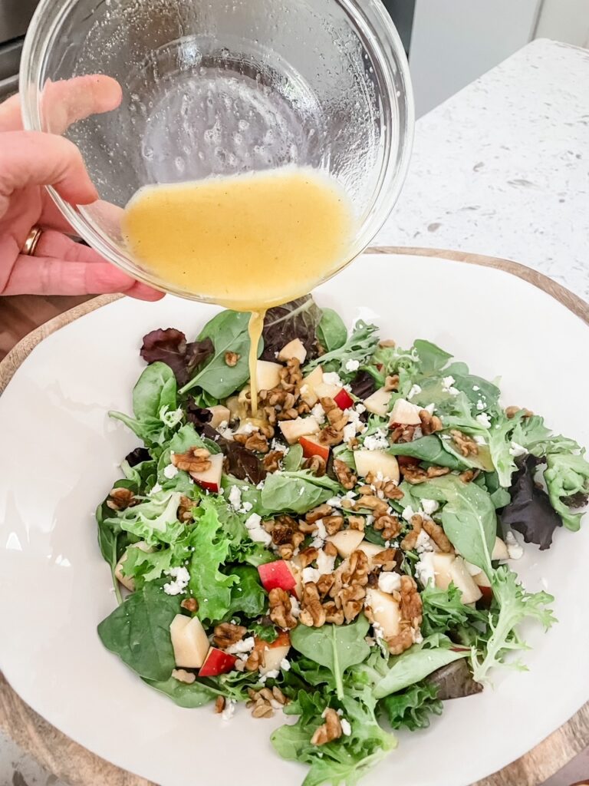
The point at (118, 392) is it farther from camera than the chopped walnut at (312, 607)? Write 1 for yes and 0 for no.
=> 1
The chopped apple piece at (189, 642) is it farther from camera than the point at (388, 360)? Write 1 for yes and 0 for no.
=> 0
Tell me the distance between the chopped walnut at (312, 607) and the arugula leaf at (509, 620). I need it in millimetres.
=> 73 mm
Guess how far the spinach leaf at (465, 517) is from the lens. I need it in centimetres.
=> 41.2 cm
